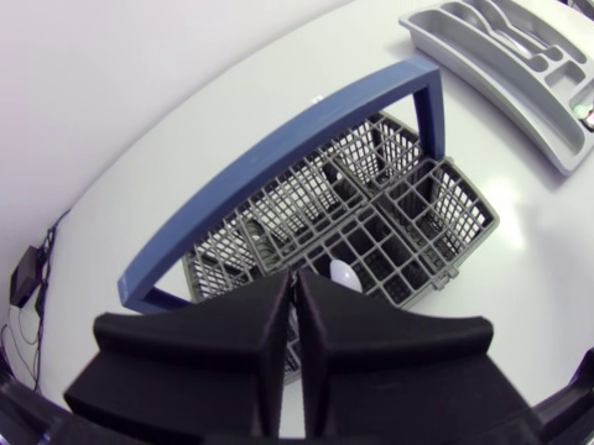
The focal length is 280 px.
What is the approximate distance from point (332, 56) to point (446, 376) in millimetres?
532

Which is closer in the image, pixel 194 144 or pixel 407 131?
pixel 407 131

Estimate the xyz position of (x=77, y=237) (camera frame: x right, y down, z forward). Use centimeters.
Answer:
(-53.9, 5.0, 53.6)

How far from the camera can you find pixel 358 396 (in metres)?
0.038

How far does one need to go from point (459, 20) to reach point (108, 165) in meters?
0.830

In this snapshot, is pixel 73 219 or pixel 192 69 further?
pixel 73 219

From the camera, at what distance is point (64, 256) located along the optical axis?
537 millimetres

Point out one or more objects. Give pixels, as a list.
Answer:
- basket (402, 216)
- spoon (342, 272)

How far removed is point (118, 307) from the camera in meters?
0.401

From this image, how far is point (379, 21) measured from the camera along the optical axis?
45.4 cm

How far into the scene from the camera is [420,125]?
0.531 feet

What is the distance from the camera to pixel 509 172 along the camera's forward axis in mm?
267

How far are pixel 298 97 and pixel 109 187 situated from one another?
48.0cm

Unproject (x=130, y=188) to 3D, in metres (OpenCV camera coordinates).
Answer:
(-0.348, -0.066, 0.511)

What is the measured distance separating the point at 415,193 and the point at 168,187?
42.1 cm

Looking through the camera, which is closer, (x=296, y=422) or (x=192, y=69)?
(x=296, y=422)

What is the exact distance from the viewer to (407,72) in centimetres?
11.2

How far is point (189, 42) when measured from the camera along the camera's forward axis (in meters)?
0.472
